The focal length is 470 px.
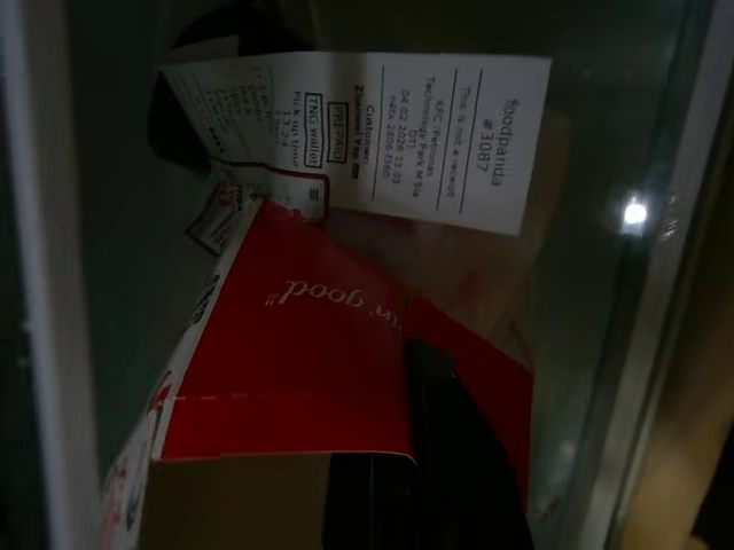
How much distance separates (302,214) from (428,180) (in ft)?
0.123

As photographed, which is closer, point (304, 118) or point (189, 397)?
point (189, 397)

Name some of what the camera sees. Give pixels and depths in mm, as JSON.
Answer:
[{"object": "paper receipt", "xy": [379, 138], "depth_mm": 130}]

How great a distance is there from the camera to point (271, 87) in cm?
13.3

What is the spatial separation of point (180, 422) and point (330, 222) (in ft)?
0.251

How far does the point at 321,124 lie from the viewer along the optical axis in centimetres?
13.3

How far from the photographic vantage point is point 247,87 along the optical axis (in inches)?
5.31

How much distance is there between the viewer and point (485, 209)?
0.133 meters

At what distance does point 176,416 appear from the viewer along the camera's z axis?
0.075 m

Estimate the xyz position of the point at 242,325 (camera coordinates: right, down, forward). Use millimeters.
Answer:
(-24, 10, 90)

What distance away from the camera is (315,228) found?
13.1cm

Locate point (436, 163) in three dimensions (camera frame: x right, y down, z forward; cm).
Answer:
(2.0, -3.0, 12.9)

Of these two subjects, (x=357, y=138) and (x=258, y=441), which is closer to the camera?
(x=258, y=441)

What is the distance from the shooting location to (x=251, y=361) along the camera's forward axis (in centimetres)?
8.2

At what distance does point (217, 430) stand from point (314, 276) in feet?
0.141

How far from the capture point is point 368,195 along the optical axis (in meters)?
0.133

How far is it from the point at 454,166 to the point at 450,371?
0.064m
